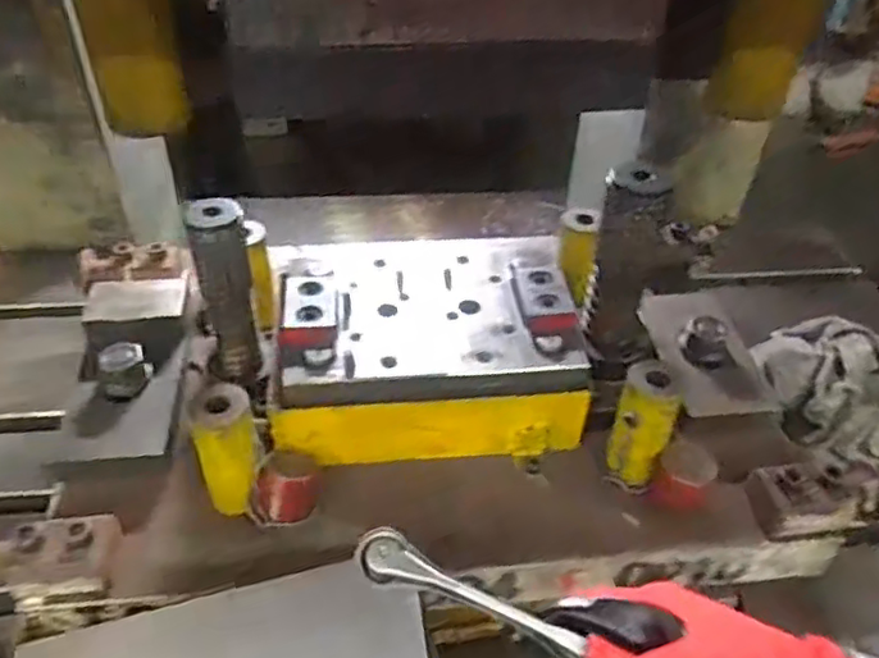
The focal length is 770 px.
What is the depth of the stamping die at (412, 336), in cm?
62.2
